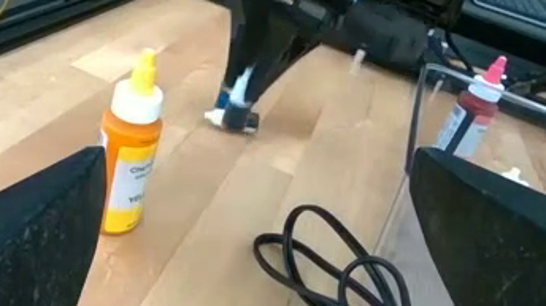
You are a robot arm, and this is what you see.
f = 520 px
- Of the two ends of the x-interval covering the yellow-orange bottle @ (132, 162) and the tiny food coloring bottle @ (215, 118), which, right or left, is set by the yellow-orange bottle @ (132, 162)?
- Left
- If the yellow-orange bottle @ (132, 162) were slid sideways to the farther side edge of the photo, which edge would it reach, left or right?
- Right
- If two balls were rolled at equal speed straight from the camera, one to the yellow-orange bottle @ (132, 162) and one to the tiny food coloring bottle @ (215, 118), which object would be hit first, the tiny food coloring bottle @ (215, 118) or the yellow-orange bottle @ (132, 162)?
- The yellow-orange bottle
